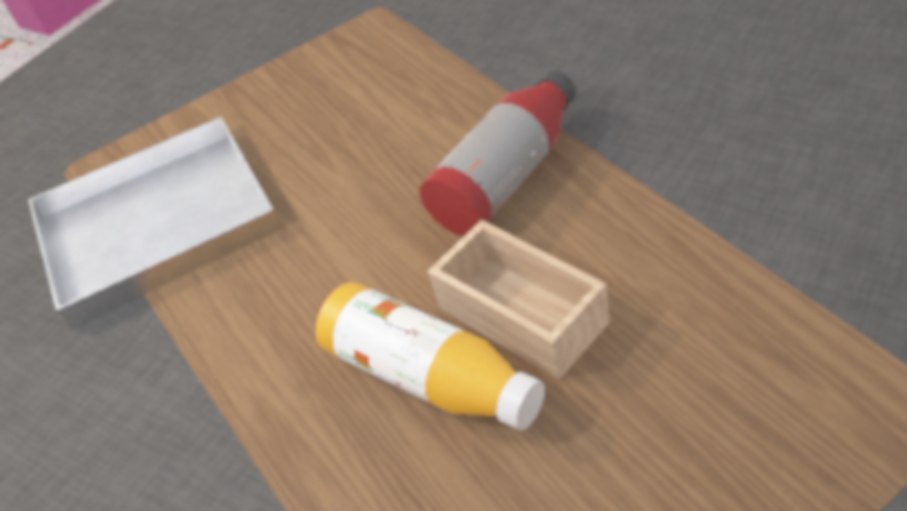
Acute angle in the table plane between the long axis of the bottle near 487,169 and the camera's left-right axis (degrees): 54°
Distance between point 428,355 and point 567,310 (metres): 0.11 meters
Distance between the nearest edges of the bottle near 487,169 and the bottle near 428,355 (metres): 0.08 meters
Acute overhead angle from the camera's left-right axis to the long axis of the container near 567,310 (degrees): 42°
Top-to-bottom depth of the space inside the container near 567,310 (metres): 0.03 meters
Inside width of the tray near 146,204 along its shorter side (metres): 0.13 meters
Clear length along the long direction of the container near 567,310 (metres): 0.09 meters
